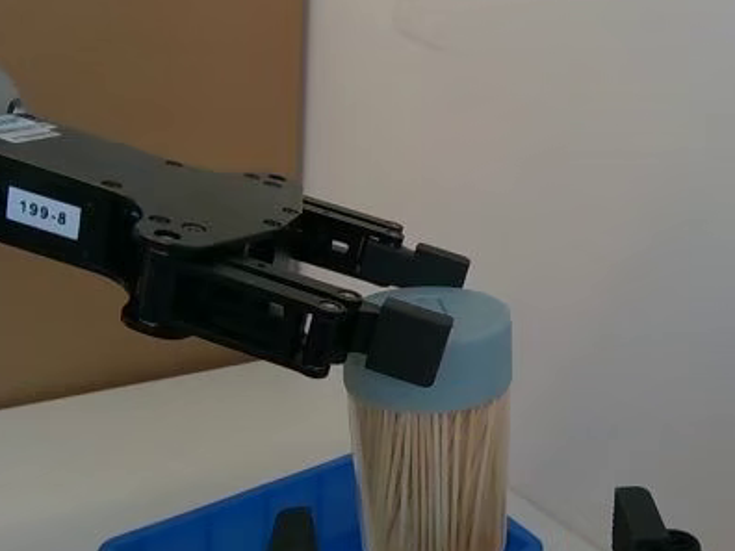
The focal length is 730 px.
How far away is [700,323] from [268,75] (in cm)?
55.3

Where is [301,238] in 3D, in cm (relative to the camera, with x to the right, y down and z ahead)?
(-2.1, -1.2, 24.3)

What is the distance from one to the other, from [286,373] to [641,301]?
480 mm

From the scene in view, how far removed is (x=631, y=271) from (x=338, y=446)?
349 mm

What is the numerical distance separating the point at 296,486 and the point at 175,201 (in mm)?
383

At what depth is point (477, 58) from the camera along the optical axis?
2.101 feet

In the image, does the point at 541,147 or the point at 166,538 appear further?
the point at 541,147

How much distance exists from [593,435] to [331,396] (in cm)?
33.9

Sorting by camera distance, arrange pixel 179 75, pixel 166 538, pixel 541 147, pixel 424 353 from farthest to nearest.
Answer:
pixel 179 75
pixel 541 147
pixel 166 538
pixel 424 353

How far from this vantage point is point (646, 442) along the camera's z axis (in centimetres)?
53.8

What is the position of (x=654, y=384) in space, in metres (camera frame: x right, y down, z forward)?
(0.215, 0.082, 0.528)

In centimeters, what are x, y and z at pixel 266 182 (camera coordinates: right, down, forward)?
(-3.3, -3.0, 24.7)

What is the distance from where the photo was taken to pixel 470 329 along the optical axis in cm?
20.0

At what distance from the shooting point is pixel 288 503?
54.3 cm

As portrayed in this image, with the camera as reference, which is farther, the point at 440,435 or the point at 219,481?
the point at 219,481

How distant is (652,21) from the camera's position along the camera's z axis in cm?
49.6

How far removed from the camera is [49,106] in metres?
0.734

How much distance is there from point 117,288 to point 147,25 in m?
0.276

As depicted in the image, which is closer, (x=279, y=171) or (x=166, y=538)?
(x=166, y=538)

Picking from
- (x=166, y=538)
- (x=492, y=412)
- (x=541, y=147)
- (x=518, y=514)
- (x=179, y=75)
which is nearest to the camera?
(x=492, y=412)

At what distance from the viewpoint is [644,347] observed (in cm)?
53.0

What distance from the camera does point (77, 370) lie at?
821 millimetres

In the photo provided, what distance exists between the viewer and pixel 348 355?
198 millimetres
